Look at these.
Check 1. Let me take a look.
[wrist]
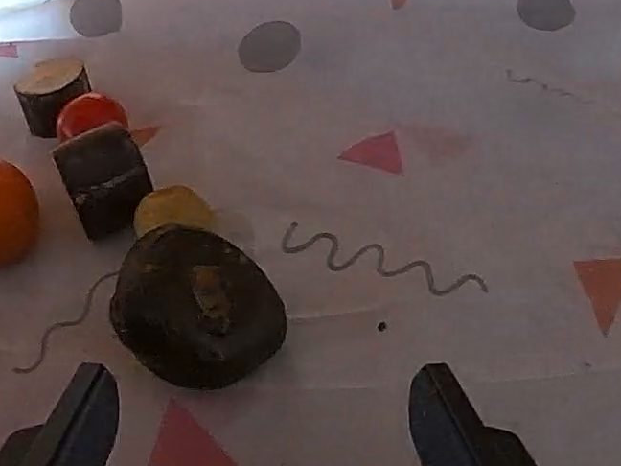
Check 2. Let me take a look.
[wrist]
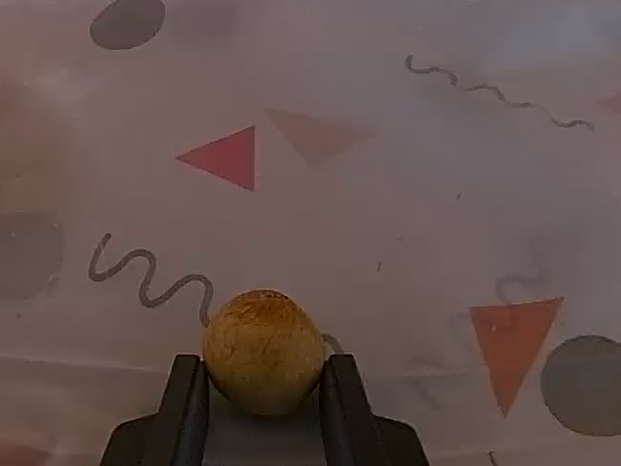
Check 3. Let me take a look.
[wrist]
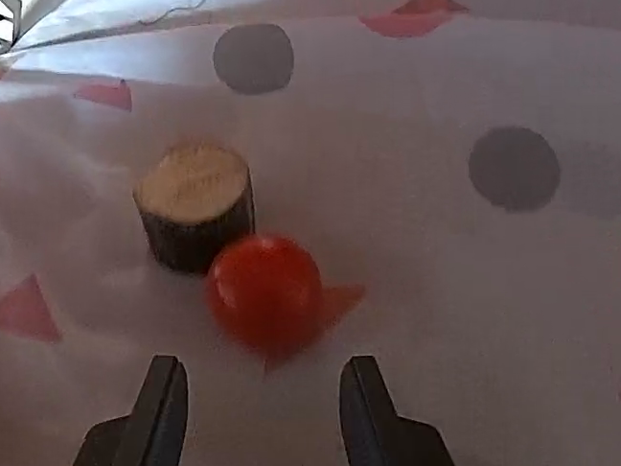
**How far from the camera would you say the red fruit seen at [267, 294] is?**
14.3 centimeters

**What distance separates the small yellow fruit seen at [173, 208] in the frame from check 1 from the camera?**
18.3 centimeters

